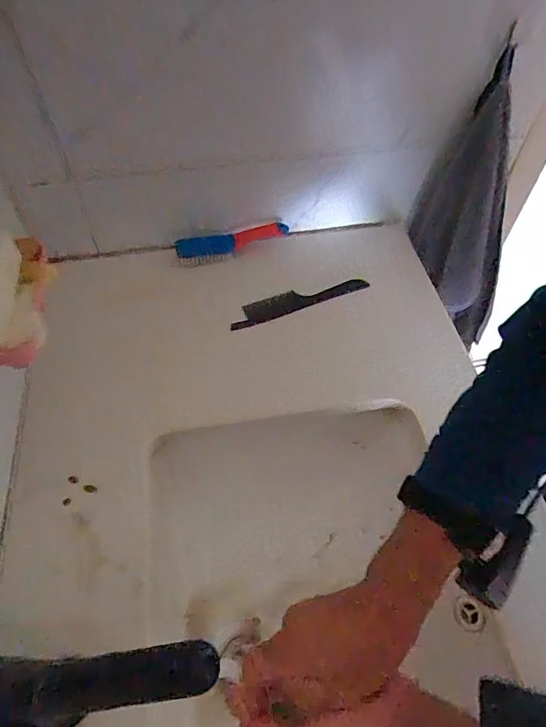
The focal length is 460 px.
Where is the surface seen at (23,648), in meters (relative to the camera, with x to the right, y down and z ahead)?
(-0.243, 0.279, 0.453)

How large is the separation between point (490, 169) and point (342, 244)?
213mm

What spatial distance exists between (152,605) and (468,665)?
32.9 cm

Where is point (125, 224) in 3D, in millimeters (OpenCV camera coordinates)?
(-207, -196, 652)

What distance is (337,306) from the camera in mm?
627

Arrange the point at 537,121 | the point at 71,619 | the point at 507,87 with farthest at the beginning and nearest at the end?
1. the point at 537,121
2. the point at 507,87
3. the point at 71,619

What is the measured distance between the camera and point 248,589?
55.0 centimetres

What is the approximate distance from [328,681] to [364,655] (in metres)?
0.030

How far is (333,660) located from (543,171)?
714 millimetres

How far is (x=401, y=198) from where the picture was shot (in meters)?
0.694

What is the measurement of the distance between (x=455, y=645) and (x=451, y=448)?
0.690ft

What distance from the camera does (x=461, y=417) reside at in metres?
0.372

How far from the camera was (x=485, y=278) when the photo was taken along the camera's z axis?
0.659 metres

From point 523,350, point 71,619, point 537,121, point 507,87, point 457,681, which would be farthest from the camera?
point 537,121

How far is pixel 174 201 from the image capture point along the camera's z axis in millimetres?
611

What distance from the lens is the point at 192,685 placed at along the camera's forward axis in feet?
0.886

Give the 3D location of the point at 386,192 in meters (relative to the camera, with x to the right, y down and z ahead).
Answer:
(0.167, -0.250, 0.679)

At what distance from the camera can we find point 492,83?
1.797 ft

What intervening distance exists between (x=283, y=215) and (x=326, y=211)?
64 millimetres

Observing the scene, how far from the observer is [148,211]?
24.40 inches

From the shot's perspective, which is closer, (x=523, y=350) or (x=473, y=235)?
(x=523, y=350)

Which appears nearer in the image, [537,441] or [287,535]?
[537,441]
